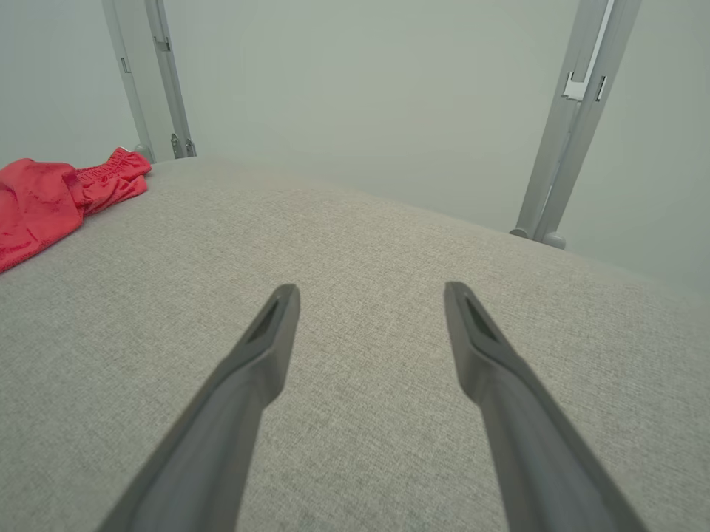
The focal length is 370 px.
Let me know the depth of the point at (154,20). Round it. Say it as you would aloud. seventy-two centimetres
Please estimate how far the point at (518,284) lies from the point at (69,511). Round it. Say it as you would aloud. thirty-two centimetres
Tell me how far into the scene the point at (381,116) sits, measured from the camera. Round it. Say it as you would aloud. sixty-seven centimetres
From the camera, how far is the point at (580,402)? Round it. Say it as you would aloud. twenty-one centimetres
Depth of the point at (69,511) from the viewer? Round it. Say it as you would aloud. sixteen centimetres
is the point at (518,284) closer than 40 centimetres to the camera yep
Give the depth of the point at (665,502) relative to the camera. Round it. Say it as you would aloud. sixteen centimetres
